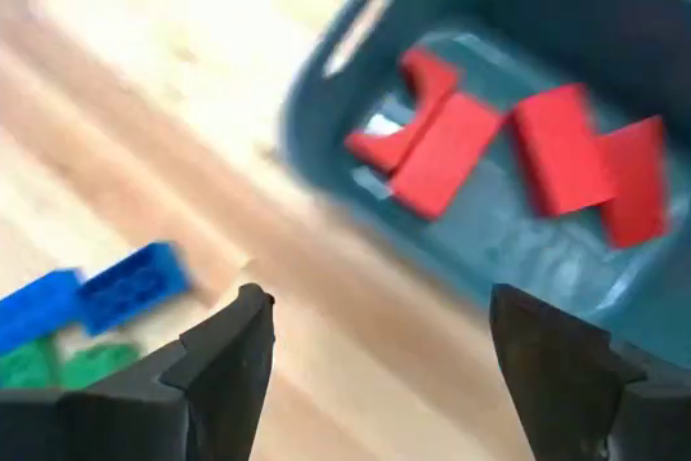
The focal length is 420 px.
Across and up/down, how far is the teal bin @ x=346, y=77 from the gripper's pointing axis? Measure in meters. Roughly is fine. Left 0.01 m, up 0.06 m.
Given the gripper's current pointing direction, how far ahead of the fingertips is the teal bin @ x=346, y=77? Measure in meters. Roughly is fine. 0.12 m.
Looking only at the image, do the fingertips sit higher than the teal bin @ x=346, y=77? Nope.
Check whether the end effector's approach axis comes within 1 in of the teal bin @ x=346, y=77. Nope.
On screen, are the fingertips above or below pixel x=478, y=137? Below.
